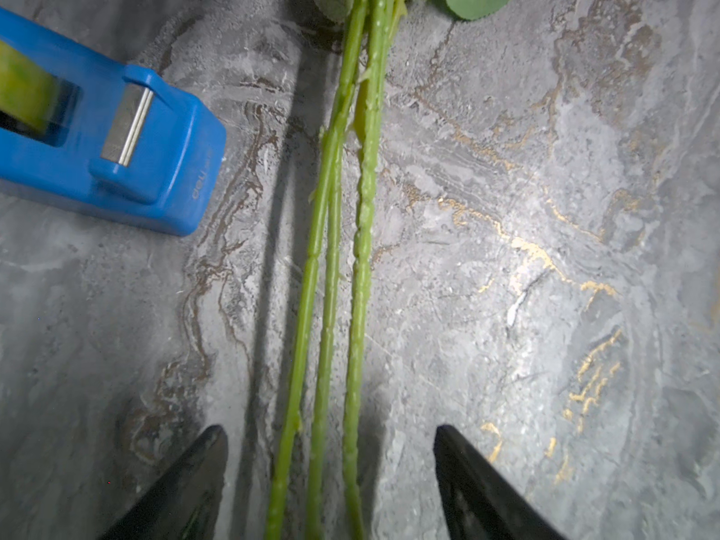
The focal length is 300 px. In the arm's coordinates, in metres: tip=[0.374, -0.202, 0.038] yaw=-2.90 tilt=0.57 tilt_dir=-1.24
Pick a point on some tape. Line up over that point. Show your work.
Tape: at (6, 87)
Where the gripper would land: (338, 400)
Offset right in the picture ≈ -0.098 m
Offset up in the picture ≈ 0.096 m
Picture right, in the arm's axes = (cos(yaw), sin(yaw)) = (cos(-2.90), sin(-2.90)) = (-0.971, -0.239)
Picture up, in the arm's axes = (-sin(yaw), cos(yaw)) = (0.239, -0.971)
Move = offset right * picture right + offset up * picture up = -0.098 * (-0.971, -0.239) + 0.096 * (0.239, -0.971) = (0.118, -0.070) m
Target = tip + move = (0.374, -0.202) + (0.118, -0.070) = (0.492, -0.272) m
Length of the move = sqrt(0.118^2 + (-0.070)^2) = 0.137 m
Lined up before the move (within 0.02 m)? 0.137 >= 0.02, so no
